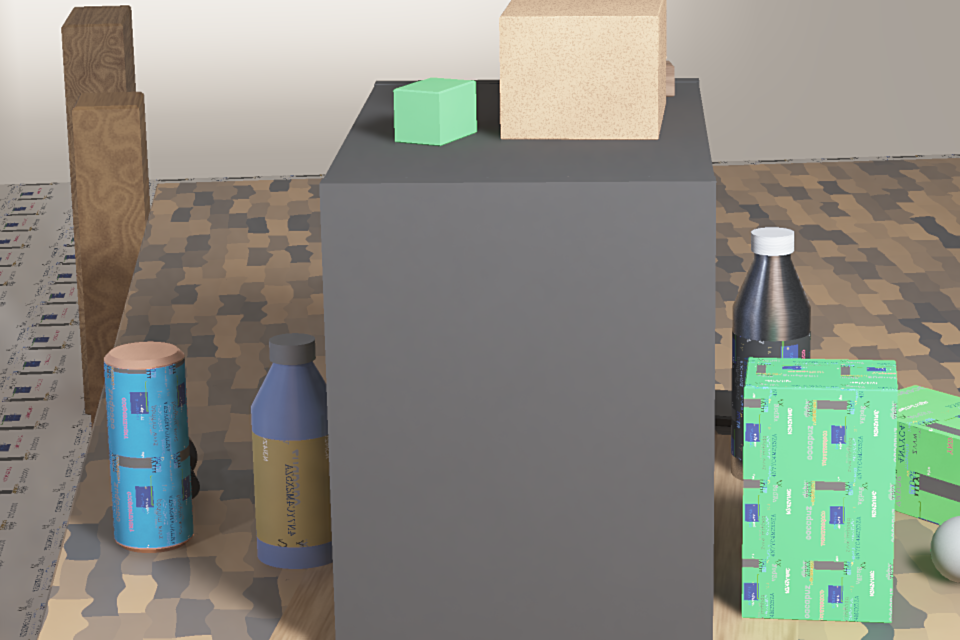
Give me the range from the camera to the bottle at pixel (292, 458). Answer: 1.62 m
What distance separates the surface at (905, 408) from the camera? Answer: 1.73 m
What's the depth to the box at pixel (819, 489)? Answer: 1.51 m
